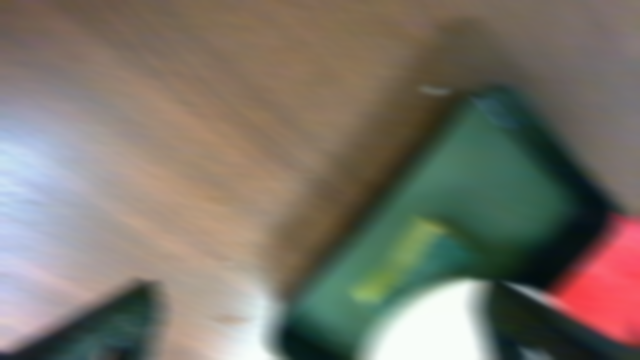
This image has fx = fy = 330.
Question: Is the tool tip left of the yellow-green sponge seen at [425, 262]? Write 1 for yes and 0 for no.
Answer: 1

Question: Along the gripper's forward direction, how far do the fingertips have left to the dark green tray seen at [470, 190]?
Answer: approximately 18 centimetres

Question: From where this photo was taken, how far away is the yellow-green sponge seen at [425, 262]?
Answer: approximately 28 centimetres

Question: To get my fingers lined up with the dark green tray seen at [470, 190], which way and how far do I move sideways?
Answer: 13 centimetres right

